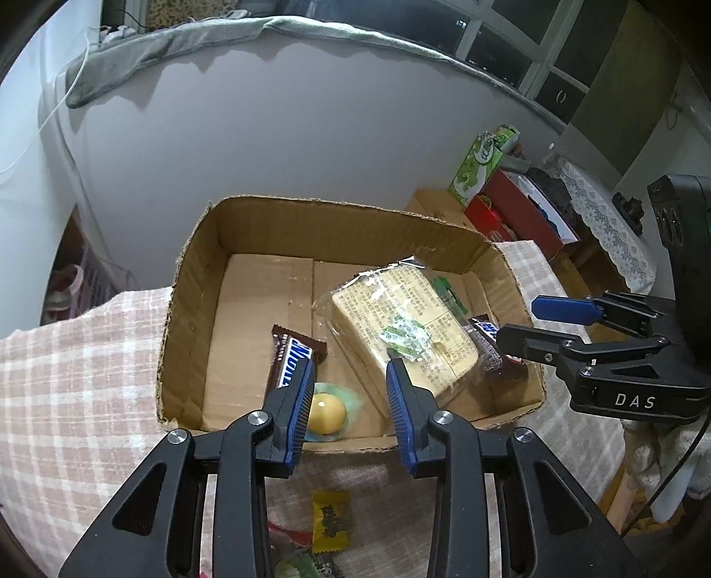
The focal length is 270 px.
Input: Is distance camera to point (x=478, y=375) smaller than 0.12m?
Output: No.
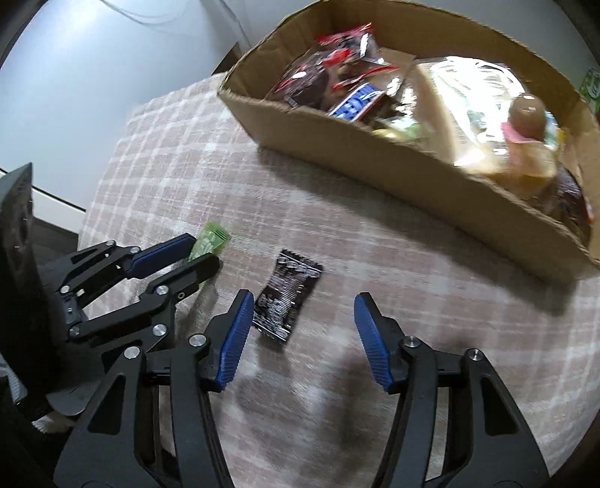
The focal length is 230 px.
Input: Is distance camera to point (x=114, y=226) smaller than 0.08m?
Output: No.
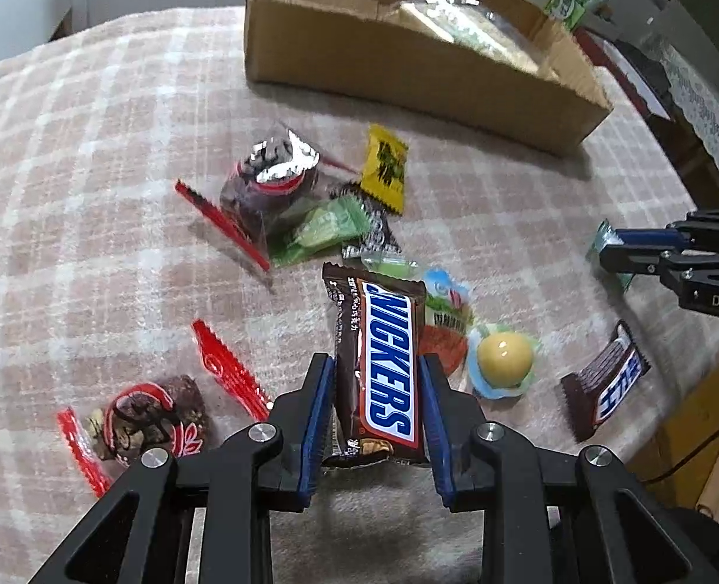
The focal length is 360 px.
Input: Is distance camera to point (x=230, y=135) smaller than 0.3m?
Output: Yes.
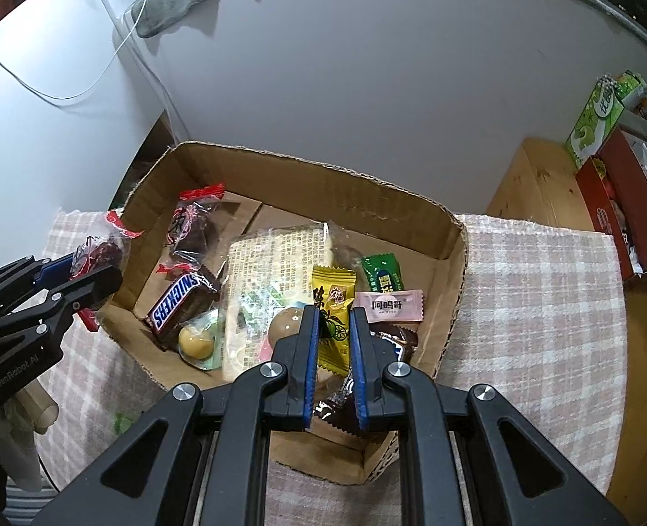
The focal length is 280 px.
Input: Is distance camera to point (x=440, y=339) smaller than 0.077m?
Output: No.
